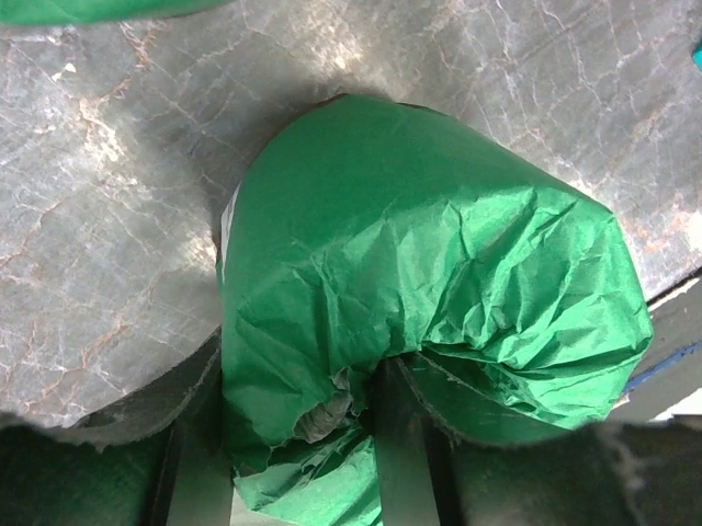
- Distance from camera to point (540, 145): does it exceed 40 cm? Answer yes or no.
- no
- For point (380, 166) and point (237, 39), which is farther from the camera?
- Point (237, 39), by depth.
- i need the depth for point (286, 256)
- Around 9.6 cm.
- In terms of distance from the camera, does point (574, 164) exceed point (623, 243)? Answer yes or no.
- yes
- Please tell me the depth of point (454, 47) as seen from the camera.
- I'd say 20.4 cm.
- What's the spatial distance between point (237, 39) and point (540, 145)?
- ~15.2 cm
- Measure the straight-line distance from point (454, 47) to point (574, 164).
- They're about 9.4 cm apart.
